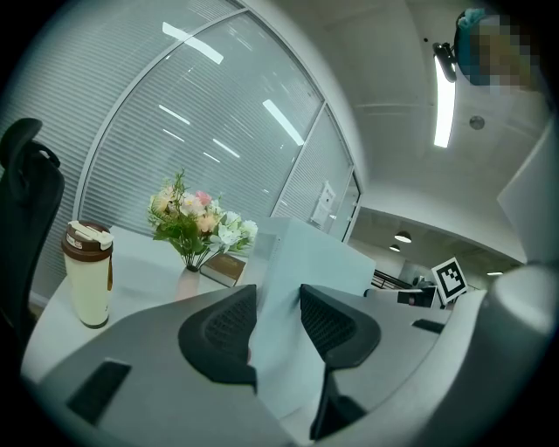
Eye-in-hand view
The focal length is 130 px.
Query: Which one's further back, pixel (358, 190) or pixel (378, 249)?
Result: pixel (378, 249)
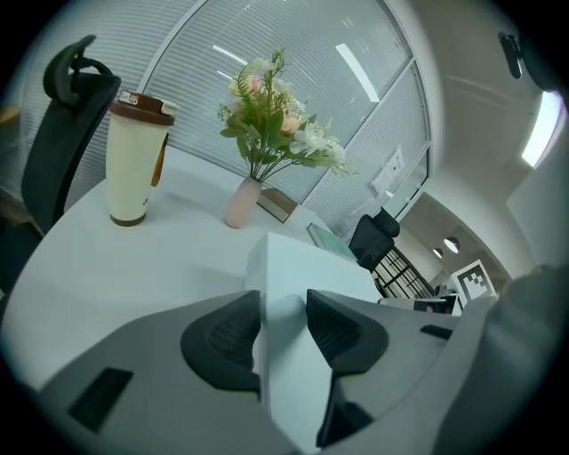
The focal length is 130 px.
Query: Which one's further back, pixel (282, 215) or pixel (351, 163)?
Result: pixel (351, 163)
